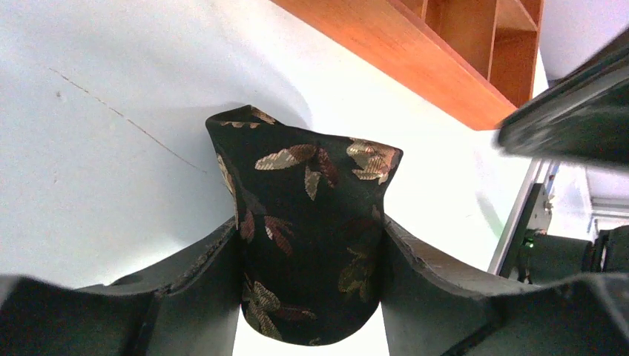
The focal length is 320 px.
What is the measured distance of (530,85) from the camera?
0.274 meters

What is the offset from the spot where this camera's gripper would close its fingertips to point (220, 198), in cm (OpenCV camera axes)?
(-4.4, -0.8, 0.4)

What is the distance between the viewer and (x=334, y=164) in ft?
0.322

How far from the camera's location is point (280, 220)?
0.099 metres

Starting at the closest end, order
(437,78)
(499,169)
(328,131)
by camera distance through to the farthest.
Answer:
1. (328,131)
2. (437,78)
3. (499,169)

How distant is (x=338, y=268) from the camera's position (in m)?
0.103

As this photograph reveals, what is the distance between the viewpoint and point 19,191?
0.356 ft

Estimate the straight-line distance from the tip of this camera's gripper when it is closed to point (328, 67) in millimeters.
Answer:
97

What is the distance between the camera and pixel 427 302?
74 mm

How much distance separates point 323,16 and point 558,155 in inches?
5.19

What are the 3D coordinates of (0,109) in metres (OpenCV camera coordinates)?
(-0.105, -0.023, 0.105)

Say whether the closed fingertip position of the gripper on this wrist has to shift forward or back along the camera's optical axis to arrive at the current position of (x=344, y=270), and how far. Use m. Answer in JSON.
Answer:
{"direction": "back", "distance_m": 0.046}

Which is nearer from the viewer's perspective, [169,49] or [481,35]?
[169,49]

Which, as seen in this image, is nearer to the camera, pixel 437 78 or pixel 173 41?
pixel 173 41

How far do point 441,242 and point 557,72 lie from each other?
420mm

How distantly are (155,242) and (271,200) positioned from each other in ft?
0.228

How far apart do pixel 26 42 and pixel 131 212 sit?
0.224ft

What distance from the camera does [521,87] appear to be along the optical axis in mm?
277

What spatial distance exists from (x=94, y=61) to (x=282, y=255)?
0.103 m

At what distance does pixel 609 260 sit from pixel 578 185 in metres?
0.313

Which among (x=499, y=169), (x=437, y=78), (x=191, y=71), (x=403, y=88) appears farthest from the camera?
(x=499, y=169)

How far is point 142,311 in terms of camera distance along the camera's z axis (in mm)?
53

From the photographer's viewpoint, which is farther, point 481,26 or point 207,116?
point 481,26

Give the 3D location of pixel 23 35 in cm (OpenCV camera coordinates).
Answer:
(-10.0, -4.9, 10.8)

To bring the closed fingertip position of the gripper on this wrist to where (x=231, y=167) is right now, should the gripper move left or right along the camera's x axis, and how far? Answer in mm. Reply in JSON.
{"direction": "left", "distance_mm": 26}

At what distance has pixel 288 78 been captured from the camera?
0.577 ft

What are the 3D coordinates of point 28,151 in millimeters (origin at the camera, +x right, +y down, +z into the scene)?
(-100, -9, 110)
